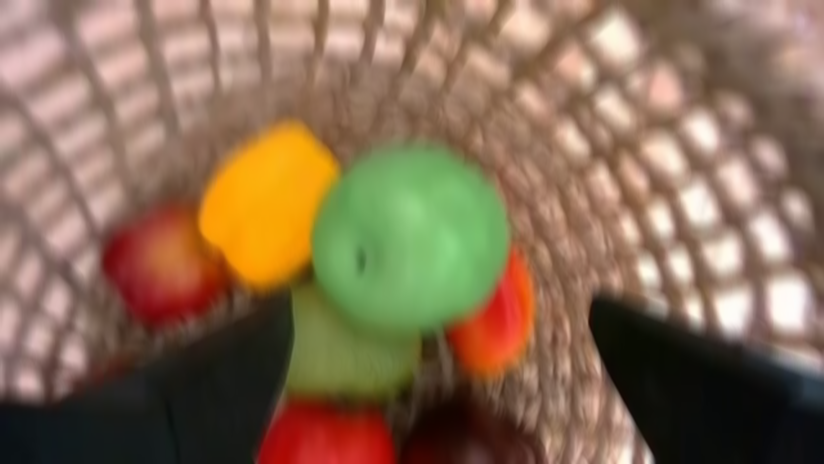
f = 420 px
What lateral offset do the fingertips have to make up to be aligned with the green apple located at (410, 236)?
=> I'd say 10 mm left.
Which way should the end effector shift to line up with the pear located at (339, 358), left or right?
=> Left!
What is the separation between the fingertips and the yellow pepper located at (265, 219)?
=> Looks like 117 mm.
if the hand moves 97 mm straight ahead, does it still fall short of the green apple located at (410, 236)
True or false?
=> False
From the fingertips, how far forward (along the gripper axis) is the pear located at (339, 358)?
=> 71 mm from the fingertips.
